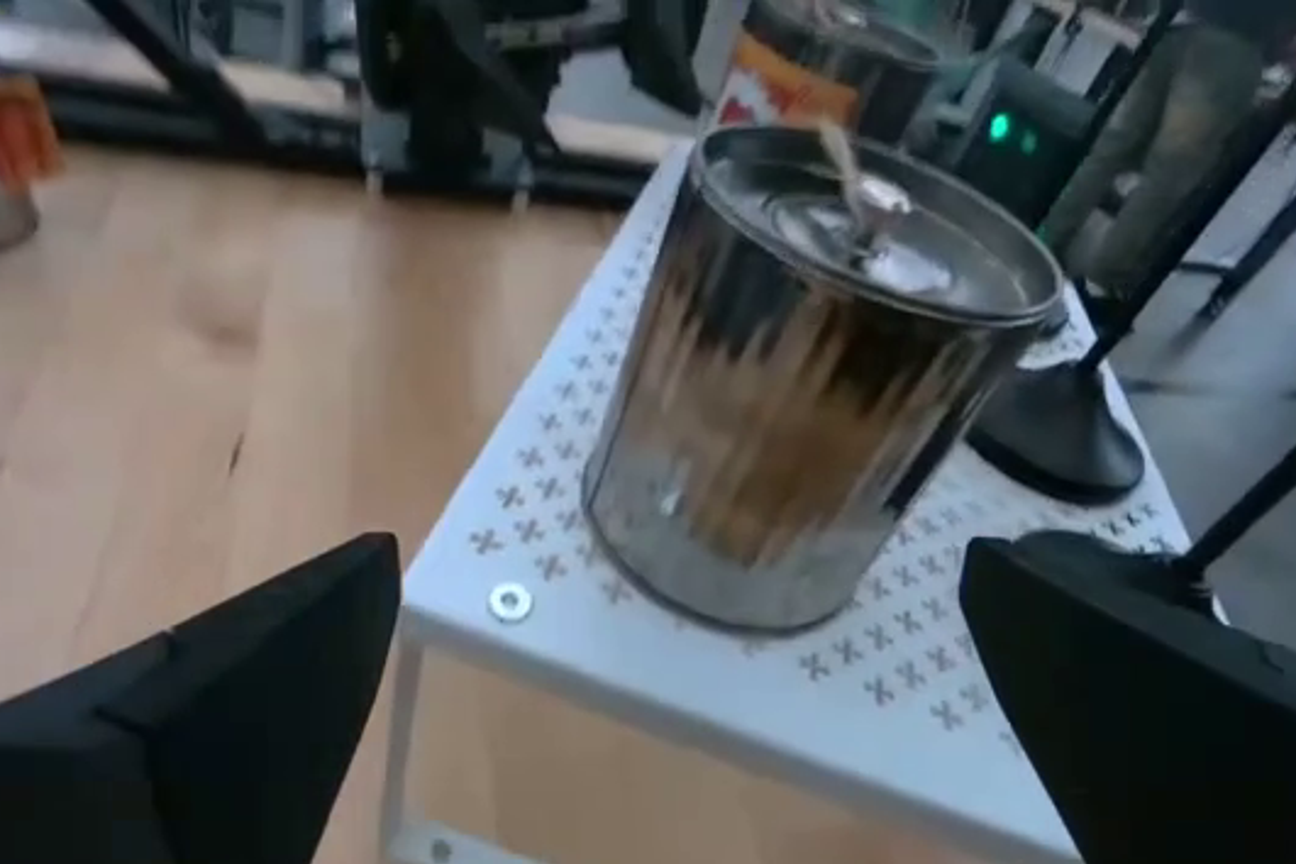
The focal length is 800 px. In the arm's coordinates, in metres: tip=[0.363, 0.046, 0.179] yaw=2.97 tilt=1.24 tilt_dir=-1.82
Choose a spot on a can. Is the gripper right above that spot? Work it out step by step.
Can: pixel (840, 325)
Where the gripper would land: below the image
Gap right in the image ≈ 0.024 m
Gap up in the image ≈ 0.045 m
Image right, in the arm's axes = (cos(yaw), sin(yaw)) = (cos(2.97), sin(2.97)) = (-0.985, 0.171)
Image up, in the arm's axes = (-sin(yaw), cos(yaw)) = (-0.171, -0.985)
Move = gap right * image right + gap up * image up = 0.024 * (-0.985, 0.171) + 0.045 * (-0.171, -0.985) = (-0.031, -0.040) m
New position = tip + move = (0.363, 0.046) + (-0.031, -0.040) = (0.332, 0.006) m
Length of the move = sqrt((-0.031)^2 + (-0.040)^2) = 0.051 m
Lined up (within 0.02 m)? 0.051 >= 0.02, so no
